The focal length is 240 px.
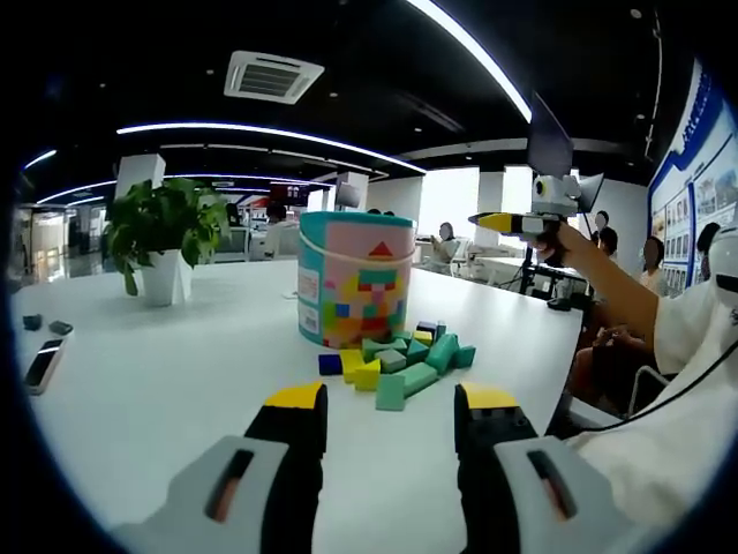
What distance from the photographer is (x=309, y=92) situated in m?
2.514

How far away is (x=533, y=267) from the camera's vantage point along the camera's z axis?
3.114 ft

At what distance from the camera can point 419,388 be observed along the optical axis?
0.267 m

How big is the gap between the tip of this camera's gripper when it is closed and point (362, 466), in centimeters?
10.8

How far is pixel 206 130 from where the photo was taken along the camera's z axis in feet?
9.832

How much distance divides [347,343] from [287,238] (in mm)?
2392

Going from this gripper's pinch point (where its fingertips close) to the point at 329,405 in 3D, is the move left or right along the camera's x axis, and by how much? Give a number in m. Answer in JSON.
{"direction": "left", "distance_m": 0.058}

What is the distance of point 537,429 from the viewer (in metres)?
0.187

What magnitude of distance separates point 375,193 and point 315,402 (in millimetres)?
6936

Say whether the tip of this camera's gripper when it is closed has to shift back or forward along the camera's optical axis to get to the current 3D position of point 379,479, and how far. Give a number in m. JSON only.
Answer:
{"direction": "forward", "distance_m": 0.019}

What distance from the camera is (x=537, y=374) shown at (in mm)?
297

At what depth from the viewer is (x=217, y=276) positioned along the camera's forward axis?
28.13 inches

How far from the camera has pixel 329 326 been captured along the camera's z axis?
0.350 metres

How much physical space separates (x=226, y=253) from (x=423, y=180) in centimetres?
492.5

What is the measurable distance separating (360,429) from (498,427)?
17.2 centimetres

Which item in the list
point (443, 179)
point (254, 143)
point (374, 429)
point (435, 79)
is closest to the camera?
point (374, 429)

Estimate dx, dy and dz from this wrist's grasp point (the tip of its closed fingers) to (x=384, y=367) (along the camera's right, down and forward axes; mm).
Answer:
(1, 54, 156)

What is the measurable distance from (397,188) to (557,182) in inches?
250.07

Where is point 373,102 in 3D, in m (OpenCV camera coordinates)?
(-0.189, -2.644, 2.908)

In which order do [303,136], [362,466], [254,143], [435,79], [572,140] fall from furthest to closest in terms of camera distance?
[254,143]
[303,136]
[572,140]
[435,79]
[362,466]

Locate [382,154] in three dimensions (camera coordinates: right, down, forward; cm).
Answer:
(-7.4, -270.0, 472.2)

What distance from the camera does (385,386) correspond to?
24.9 centimetres

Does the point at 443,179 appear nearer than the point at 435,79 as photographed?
No

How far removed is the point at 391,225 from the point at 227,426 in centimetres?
31.6

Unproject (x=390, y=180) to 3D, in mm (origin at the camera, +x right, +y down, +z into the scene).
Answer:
(129, -2778, 6402)

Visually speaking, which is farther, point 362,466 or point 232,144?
point 232,144

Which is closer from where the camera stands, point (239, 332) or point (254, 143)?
point (239, 332)
